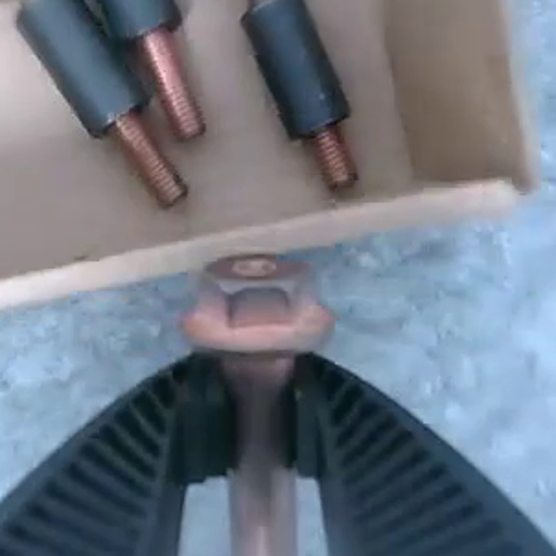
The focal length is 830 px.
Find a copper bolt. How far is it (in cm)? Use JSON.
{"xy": [127, 129], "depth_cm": 20.7}
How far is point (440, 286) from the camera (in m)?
0.233
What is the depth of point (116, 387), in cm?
22.2
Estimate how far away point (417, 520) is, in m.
0.095
